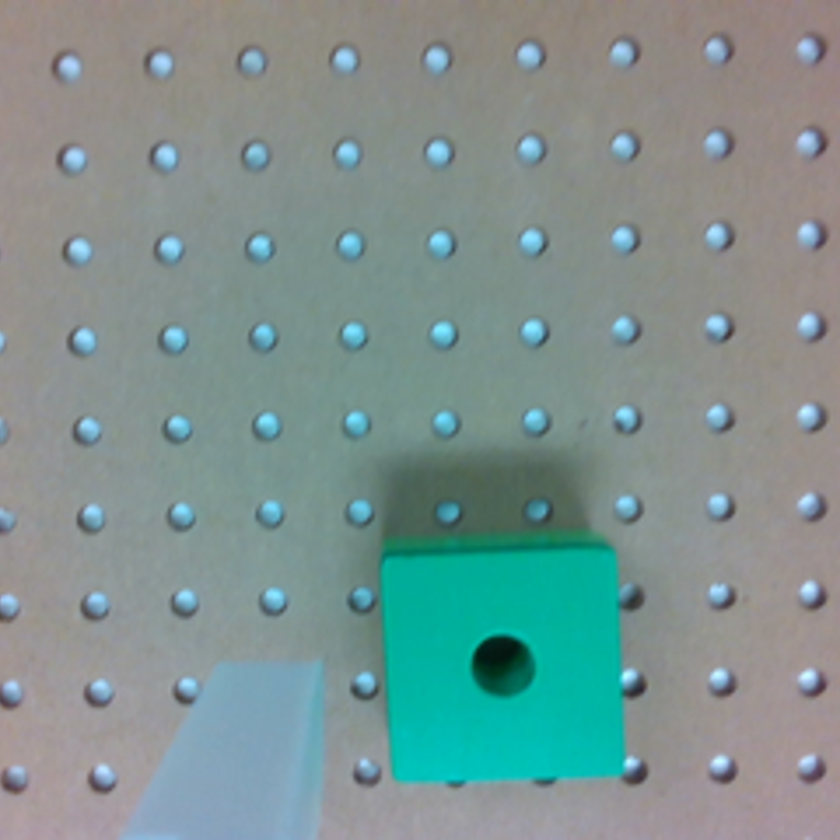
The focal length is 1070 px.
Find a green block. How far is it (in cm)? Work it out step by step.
Position in the image: (502, 624)
Opposite edges: (498, 536), (508, 777)
Apparent span = √((508 - 498)² + (777 - 536)²) = 241 px
True span ≈ 6.1 cm
Distance from the camera = focal length · true span / apparent span = 1070 · 6.1 / 241 = 27.1 cm
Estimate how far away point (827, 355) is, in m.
0.30
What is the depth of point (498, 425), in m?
0.30
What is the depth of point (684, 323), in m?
0.30
